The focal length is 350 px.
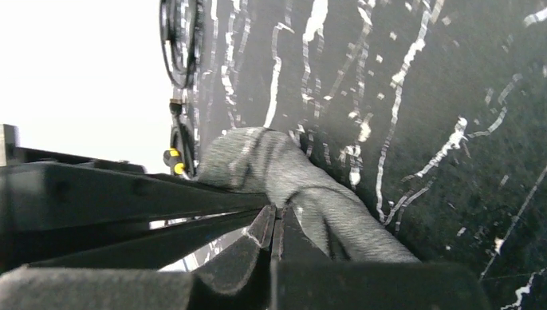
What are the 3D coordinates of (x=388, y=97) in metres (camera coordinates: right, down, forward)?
(0.046, -0.023, 0.136)

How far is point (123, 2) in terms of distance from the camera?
48.4 centimetres

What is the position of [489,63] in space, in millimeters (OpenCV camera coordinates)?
(63, -27, 99)

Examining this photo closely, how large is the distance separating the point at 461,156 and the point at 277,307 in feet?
0.32

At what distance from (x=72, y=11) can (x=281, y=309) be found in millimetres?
542

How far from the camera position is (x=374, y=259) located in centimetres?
13.1

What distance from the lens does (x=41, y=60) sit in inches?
18.65

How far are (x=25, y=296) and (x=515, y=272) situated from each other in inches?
4.46

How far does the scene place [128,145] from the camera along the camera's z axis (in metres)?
0.57

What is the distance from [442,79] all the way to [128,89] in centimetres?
50.4

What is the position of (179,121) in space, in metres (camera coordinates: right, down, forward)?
(-0.128, -0.044, 0.481)

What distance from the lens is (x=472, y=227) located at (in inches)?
4.17

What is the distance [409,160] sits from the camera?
0.420 feet

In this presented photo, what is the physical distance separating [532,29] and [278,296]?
99 mm

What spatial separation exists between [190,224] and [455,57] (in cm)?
12.9

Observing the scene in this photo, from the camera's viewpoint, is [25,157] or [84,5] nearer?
[25,157]

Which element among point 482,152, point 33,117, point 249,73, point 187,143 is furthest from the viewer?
point 33,117

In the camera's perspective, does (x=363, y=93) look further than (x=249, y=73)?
No

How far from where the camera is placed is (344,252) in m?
0.15

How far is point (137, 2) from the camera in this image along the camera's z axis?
1.606ft

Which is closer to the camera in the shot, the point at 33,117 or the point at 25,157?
the point at 25,157

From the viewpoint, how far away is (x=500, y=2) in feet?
0.31

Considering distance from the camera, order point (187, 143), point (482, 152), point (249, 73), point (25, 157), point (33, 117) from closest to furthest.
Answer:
1. point (482, 152)
2. point (25, 157)
3. point (249, 73)
4. point (187, 143)
5. point (33, 117)
